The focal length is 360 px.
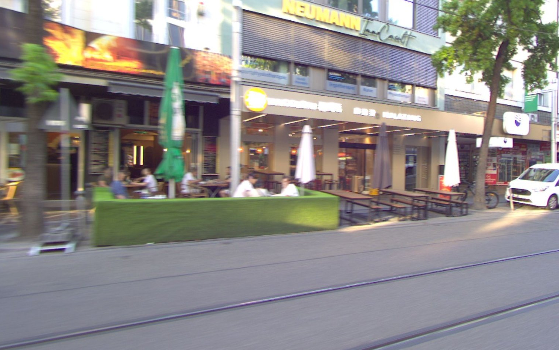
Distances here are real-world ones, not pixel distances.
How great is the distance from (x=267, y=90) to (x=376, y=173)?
422 centimetres

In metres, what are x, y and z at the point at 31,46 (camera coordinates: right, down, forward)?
(-4.32, -2.15, 6.66)

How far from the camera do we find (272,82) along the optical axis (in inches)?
550

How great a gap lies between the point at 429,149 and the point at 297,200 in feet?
39.2

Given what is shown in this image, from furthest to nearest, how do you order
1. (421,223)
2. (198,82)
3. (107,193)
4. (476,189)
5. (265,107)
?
(476,189)
(265,107)
(198,82)
(421,223)
(107,193)

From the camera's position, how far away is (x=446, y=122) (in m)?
15.0

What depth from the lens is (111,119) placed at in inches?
449

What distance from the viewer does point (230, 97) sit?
1034 cm

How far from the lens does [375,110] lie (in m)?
13.4

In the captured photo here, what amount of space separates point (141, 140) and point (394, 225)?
22217mm

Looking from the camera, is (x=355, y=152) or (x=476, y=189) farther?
(x=355, y=152)

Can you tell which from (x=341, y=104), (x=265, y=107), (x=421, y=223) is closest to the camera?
(x=421, y=223)

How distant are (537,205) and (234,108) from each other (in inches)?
506

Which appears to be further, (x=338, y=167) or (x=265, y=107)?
(x=338, y=167)

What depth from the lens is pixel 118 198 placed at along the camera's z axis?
7.17 meters

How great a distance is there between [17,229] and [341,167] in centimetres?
1404

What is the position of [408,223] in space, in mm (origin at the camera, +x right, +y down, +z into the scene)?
(3549, 1276, 9787)

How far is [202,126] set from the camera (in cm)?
1309

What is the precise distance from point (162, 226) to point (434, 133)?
15.1 m

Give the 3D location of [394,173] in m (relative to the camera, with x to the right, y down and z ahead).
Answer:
(5.52, -0.09, 17.11)

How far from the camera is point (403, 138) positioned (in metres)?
17.3

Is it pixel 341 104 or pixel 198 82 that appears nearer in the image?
pixel 198 82

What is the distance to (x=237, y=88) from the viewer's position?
10635mm
